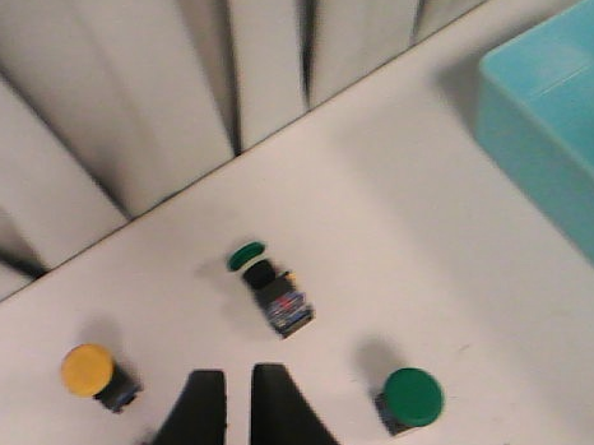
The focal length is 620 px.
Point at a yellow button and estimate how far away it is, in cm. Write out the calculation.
Pixel: (89, 362)
Opposite edges: (87, 343), (87, 395)
Size in pixels = 395 - 343 = 52 px
Real size ≈ 3.7 cm
Depth = focal length · real size / size in pixels = 620 · 3.7 / 52 = 44.1 cm
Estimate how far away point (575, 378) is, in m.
0.475
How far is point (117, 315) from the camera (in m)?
0.549
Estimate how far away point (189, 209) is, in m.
0.576
